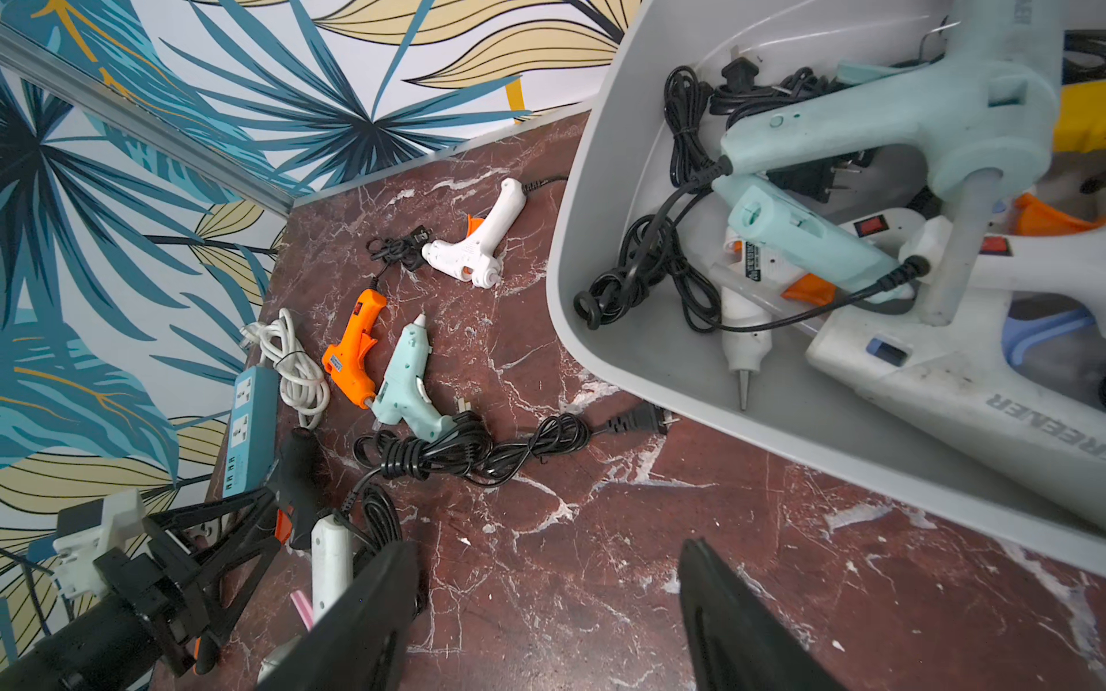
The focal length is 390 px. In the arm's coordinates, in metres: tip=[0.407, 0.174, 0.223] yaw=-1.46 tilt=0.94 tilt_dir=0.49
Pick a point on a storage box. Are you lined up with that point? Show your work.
Storage box: pixel (603, 179)
Going straight down, the gripper lands at: (681, 527)
Offset right in the picture ~ -0.018 m
Offset up in the picture ~ 0.227 m
Picture right, in the arm's axes = (cos(yaw), sin(yaw)) = (cos(-1.46), sin(-1.46)) = (0.111, -0.994)
Picture up, in the arm's axes = (-sin(yaw), cos(yaw)) = (0.994, 0.111)
Move = offset right * picture right + offset up * picture up = -0.018 * (0.111, -0.994) + 0.227 * (0.994, 0.111) = (0.224, 0.043) m
Goal = tip + move = (0.407, 0.174) + (0.224, 0.043) = (0.631, 0.217) m
Distance to move = sqrt(0.224**2 + 0.043**2) = 0.228 m
Lined up (within 0.02 m)? 0.228 >= 0.02, so no
